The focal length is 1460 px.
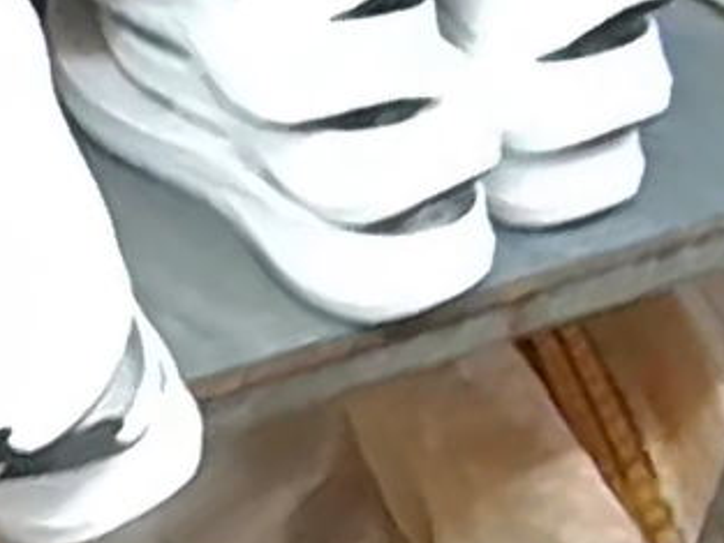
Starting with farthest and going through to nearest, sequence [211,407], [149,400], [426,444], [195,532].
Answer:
[195,532] > [426,444] > [211,407] > [149,400]

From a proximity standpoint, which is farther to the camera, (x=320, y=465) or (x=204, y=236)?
(x=320, y=465)

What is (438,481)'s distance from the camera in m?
1.119

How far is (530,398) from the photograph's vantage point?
1.122m

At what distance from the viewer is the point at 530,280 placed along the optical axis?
658mm

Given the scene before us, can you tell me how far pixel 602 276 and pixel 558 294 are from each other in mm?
24

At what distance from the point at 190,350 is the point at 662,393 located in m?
0.577

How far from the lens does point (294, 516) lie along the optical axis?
1.314 metres

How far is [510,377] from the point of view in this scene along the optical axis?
44.26 inches

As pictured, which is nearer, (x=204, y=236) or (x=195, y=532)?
(x=204, y=236)

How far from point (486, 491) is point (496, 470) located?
0.060 ft

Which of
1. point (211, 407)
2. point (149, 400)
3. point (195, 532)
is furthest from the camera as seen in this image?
point (195, 532)

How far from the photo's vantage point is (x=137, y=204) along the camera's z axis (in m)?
0.667

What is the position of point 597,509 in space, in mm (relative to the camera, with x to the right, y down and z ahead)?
(172, 174, 1055)

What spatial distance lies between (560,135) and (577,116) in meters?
0.011

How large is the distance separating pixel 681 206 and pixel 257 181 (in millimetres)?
202

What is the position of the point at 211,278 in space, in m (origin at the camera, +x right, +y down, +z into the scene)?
(-0.065, 0.003, 0.642)

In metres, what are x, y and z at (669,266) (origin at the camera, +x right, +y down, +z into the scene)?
(0.147, -0.002, 0.696)

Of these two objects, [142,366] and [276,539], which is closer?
[142,366]

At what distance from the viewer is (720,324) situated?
41.35 inches

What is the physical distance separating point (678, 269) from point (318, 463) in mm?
663

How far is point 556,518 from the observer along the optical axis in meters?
1.065

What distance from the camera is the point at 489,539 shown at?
1108 millimetres
